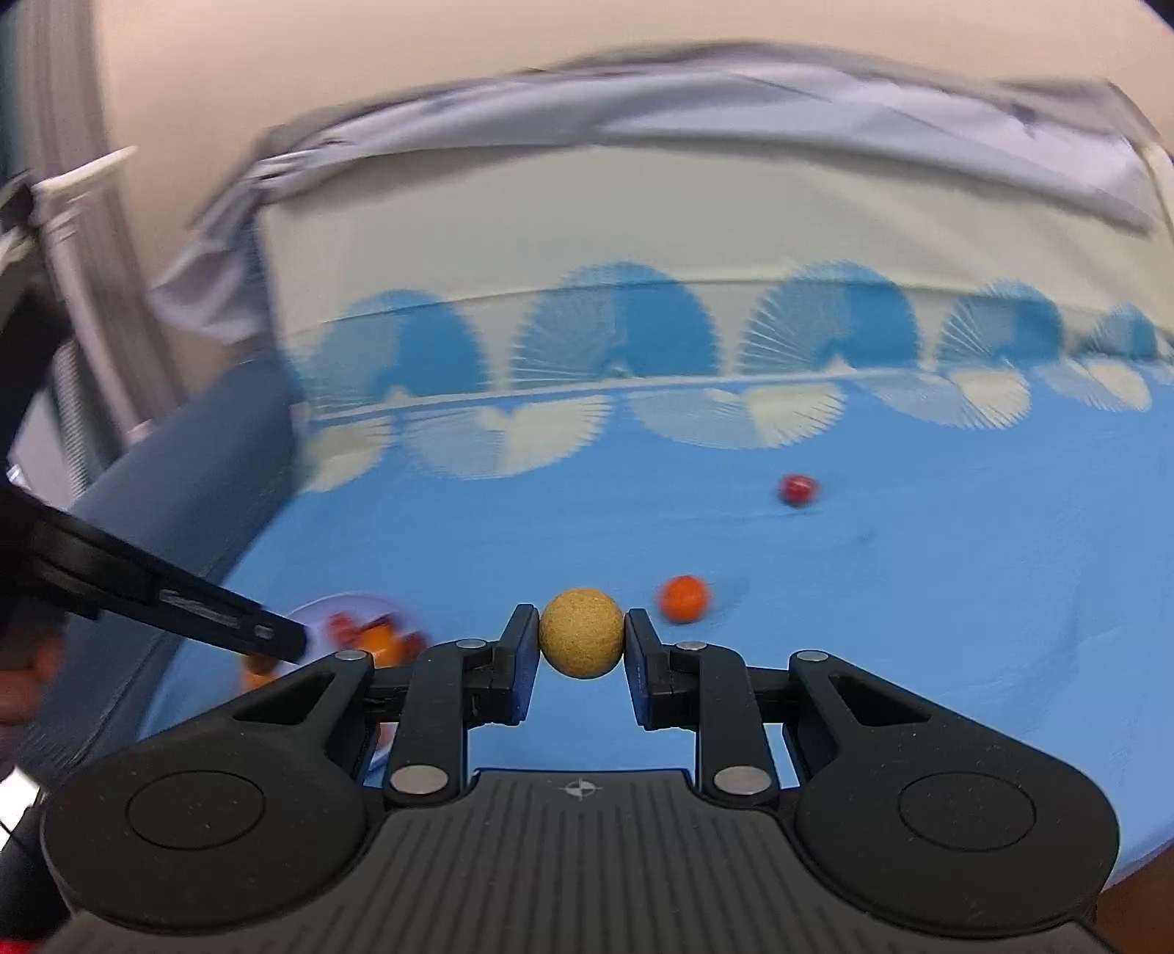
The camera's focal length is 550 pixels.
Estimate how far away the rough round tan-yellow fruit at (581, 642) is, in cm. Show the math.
Actual size: about 2.3 cm
Edges: (581, 588), (581, 678)
Size in the image = 678 - 588 = 90 px
Depth = focal length * actual size / size in the image = 550 * 2.3 / 90 = 14.1 cm
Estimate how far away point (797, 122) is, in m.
0.547
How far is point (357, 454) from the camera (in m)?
0.739
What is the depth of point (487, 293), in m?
0.685
